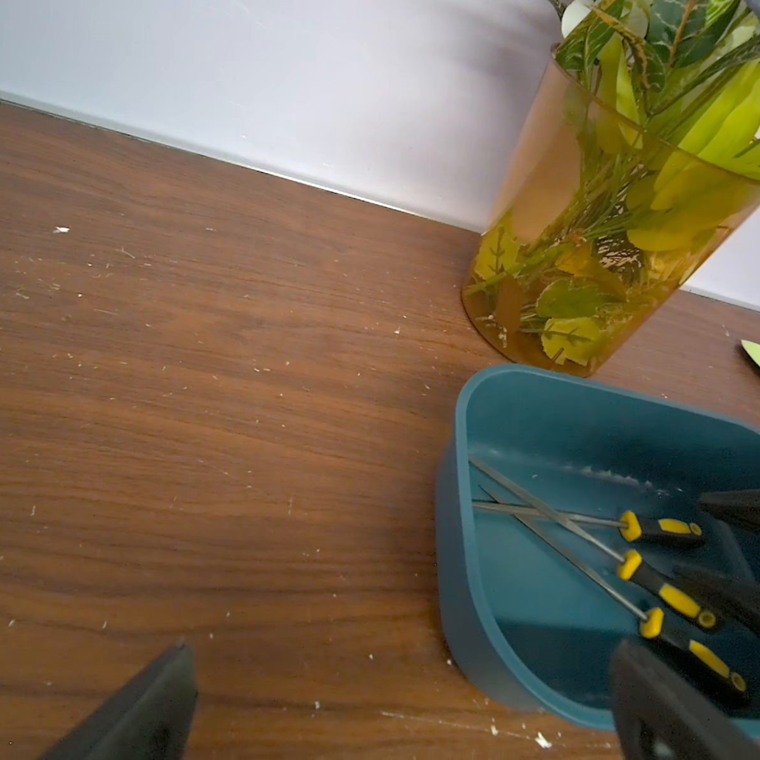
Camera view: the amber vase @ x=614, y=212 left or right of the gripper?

From what I can see, right.

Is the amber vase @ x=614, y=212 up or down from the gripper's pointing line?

Shift up.

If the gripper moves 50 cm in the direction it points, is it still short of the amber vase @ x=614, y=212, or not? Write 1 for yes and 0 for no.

0

